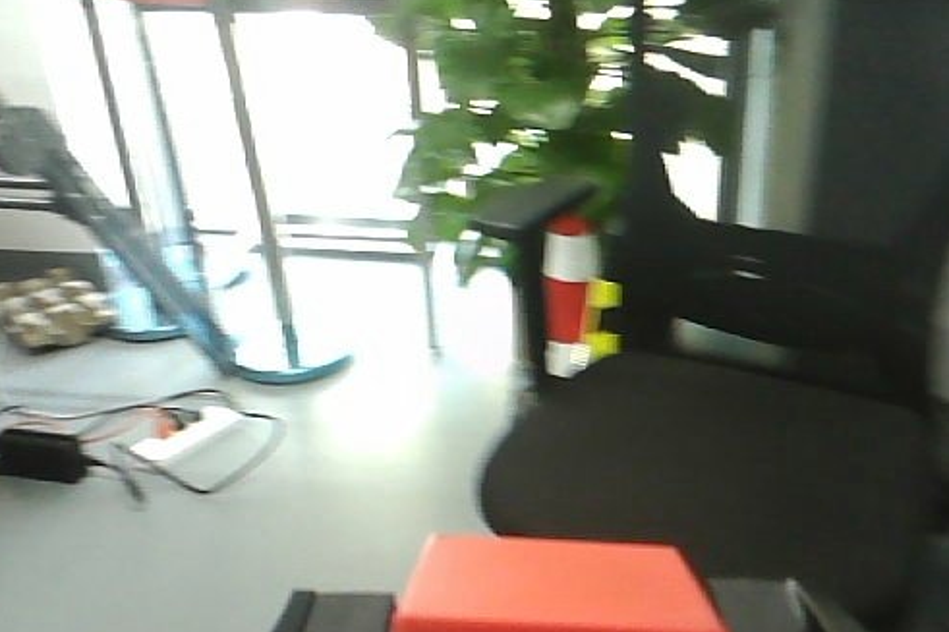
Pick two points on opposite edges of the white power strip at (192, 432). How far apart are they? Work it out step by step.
True size ≈ 21.6 cm
Endpoints: (143, 459), (235, 410)
Apparent size = √((235 - 143)² + (459 - 410)²) = 104 px
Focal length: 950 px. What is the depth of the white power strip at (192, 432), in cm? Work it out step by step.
Depth = focal length × true size / apparent size = 950 × 21.6 / 104 = 197.3 cm
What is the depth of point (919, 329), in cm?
115.6
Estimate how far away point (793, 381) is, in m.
1.263
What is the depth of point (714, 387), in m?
1.225
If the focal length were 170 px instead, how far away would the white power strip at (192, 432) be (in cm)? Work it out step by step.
Depth = focal length × true size / apparent size = 170 × 21.6 / 104 = 35.3 cm
